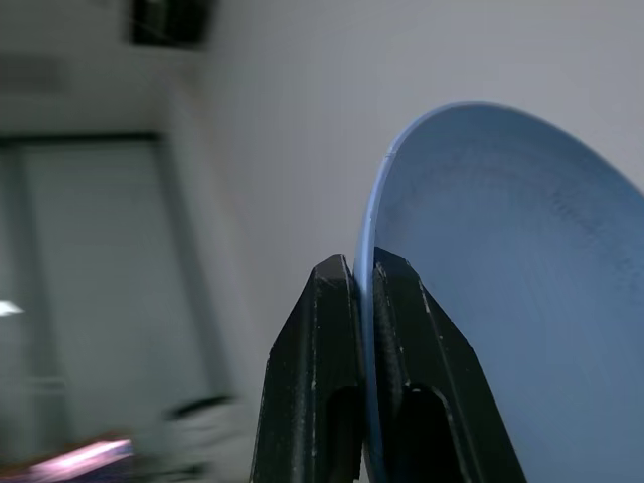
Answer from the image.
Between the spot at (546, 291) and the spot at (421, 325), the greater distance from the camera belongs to the spot at (546, 291).
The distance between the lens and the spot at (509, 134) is 153mm.
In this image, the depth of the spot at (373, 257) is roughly 80mm.
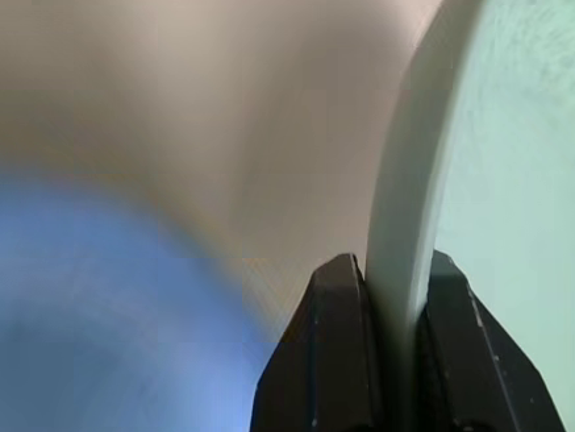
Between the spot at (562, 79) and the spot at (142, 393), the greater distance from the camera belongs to the spot at (562, 79).
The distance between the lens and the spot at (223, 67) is 197mm.
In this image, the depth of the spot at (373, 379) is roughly 62mm.
